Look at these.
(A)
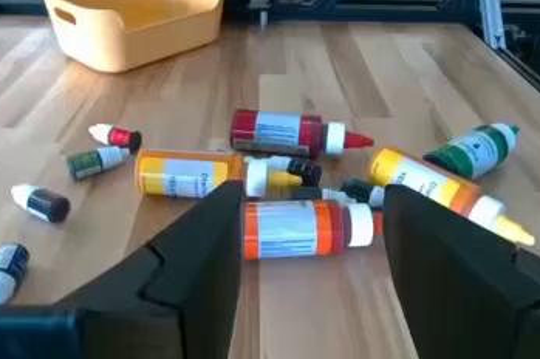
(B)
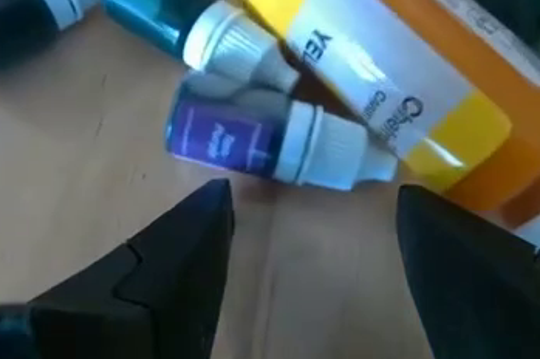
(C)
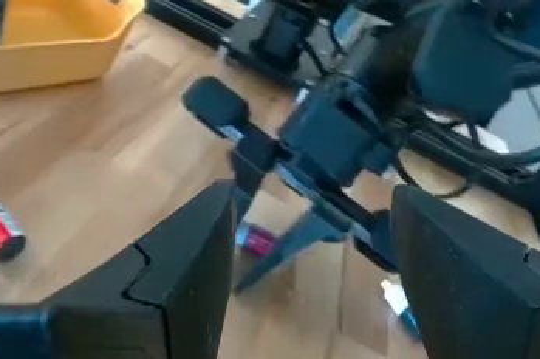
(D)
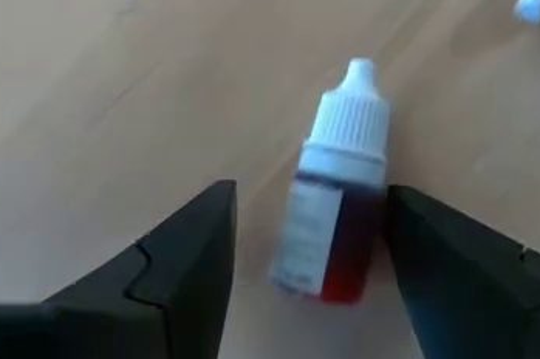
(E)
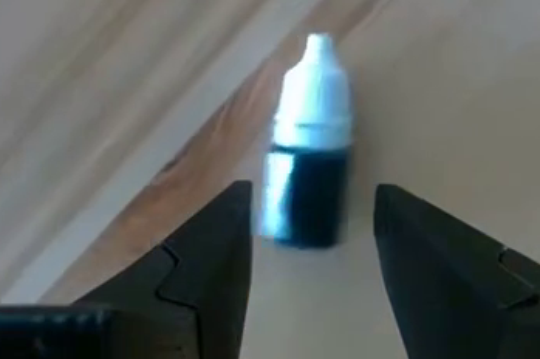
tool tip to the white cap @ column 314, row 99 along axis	0.009 m
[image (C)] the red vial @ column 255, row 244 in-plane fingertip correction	0.026 m to the left / 0.147 m down
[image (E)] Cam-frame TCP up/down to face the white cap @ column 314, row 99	up
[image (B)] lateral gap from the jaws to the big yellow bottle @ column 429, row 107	0.018 m to the right
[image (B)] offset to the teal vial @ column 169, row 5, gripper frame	0.034 m to the left / 0.041 m up / 0.018 m forward
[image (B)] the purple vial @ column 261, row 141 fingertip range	0.022 m
